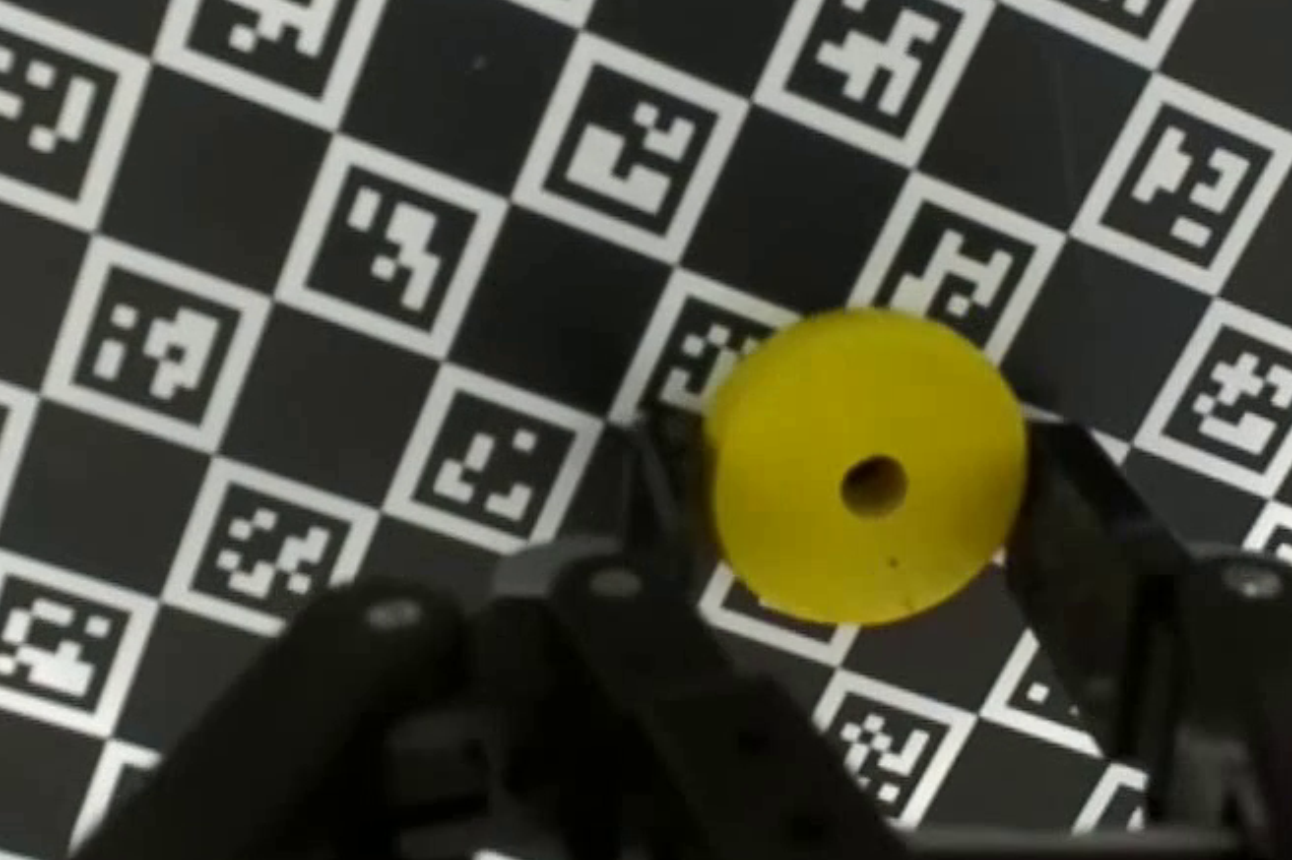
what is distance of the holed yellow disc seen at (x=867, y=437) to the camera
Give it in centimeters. Approximately 15.6 cm
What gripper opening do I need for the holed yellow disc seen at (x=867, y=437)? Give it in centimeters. Approximately 3.5 cm
